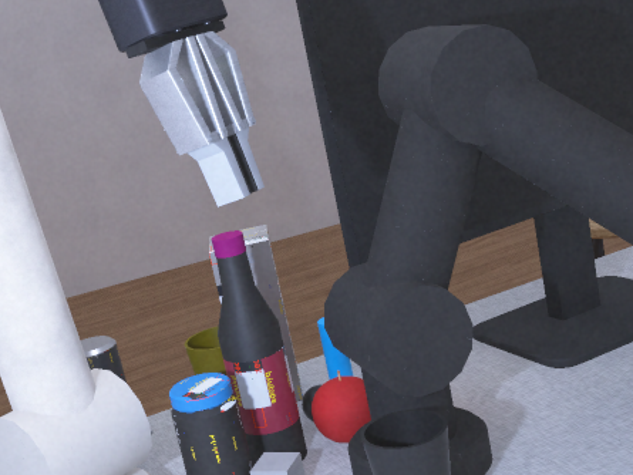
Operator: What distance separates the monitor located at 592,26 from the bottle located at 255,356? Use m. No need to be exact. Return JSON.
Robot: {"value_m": 0.52}
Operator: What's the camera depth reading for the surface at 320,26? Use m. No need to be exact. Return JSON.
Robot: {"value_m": 1.02}
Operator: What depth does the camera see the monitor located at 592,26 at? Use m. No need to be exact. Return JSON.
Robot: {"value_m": 1.17}
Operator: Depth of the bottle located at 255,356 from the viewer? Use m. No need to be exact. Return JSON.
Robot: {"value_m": 0.98}
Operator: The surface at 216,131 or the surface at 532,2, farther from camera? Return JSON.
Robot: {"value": "surface at 532,2"}
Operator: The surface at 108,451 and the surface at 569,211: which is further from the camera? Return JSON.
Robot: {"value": "surface at 569,211"}
